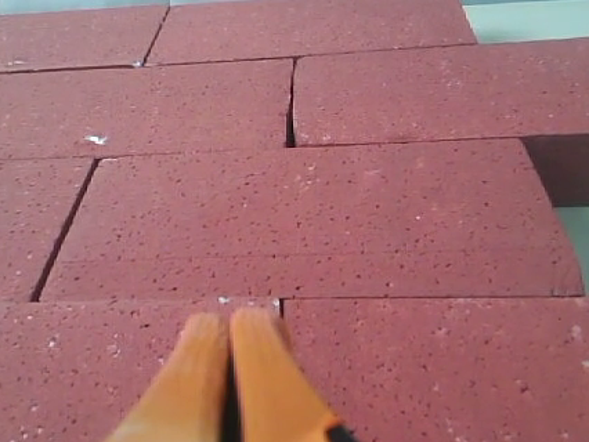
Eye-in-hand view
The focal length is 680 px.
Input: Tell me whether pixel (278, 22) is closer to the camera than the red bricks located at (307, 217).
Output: No.
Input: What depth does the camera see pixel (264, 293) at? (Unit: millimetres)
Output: 299 millimetres.
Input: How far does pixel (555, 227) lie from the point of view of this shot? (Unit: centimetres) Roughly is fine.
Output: 32 centimetres.
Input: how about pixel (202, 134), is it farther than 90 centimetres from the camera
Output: No.
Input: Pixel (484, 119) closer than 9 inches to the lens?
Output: No.
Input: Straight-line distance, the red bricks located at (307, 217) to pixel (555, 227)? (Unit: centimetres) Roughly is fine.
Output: 11 centimetres.
